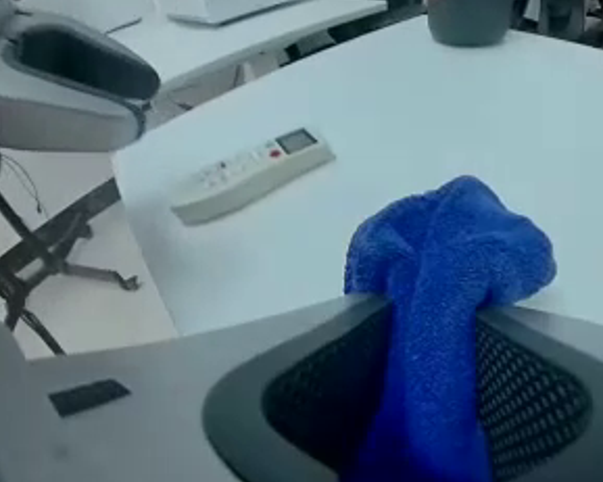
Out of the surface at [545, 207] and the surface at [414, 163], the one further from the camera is the surface at [414, 163].
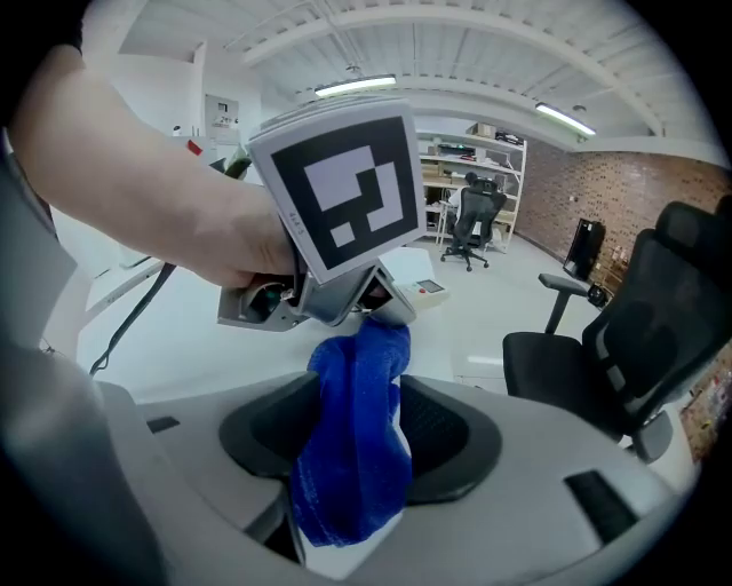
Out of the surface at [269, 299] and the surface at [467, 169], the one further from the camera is the surface at [467, 169].
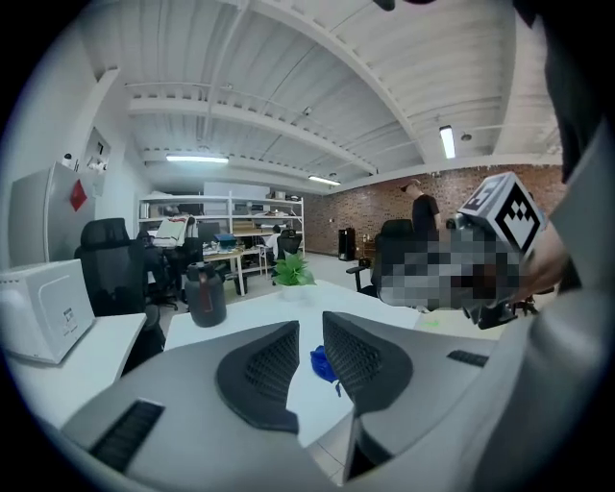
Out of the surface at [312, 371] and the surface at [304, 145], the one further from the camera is the surface at [304, 145].
